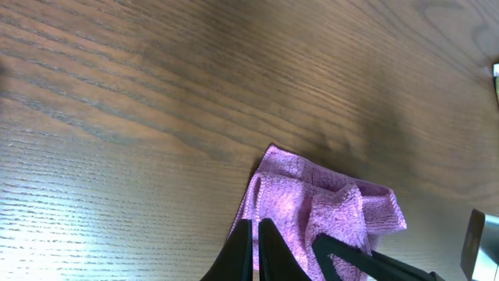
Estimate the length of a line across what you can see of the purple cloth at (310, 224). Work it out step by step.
Real size ~ 11.7 cm
Endpoints: (243, 199), (374, 248)
Size in pixels = sqrt((374 - 243)**2 + (248 - 199)**2) = 140 px
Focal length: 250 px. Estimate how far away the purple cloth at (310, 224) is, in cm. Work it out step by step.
Distance from the camera = focal length * real size / size in pixels = 250 * 11.7 / 140 = 20.9 cm
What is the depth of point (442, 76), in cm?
35.6
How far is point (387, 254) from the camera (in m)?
0.323
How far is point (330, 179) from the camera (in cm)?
26.7
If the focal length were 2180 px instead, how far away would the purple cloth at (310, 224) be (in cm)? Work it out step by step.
Distance from the camera = focal length * real size / size in pixels = 2180 * 11.7 / 140 = 182.2 cm
